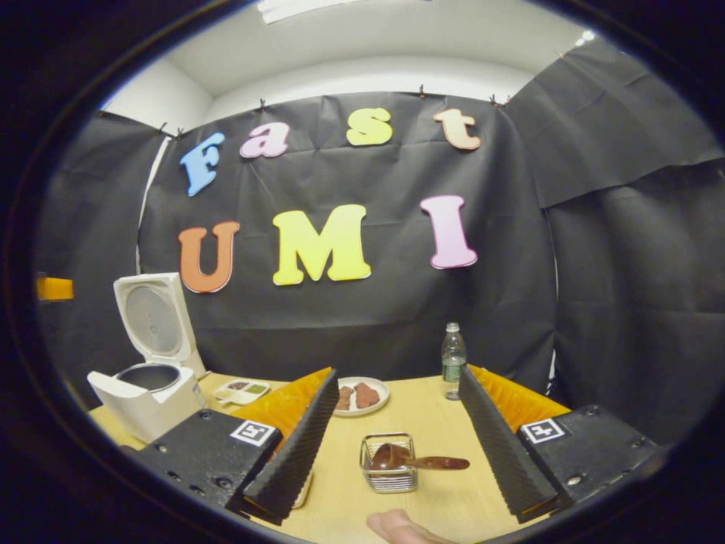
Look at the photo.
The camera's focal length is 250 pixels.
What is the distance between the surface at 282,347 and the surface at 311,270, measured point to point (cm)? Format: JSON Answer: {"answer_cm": 32.9}
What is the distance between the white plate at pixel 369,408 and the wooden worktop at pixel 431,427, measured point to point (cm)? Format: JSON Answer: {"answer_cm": 15.6}
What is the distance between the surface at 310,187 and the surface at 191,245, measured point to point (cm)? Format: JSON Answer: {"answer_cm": 57.6}
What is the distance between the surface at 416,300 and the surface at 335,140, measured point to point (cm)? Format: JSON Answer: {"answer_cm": 78.9}
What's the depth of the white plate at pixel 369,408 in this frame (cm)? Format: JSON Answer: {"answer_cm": 48.7}
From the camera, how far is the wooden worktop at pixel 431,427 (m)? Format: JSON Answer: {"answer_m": 0.396}
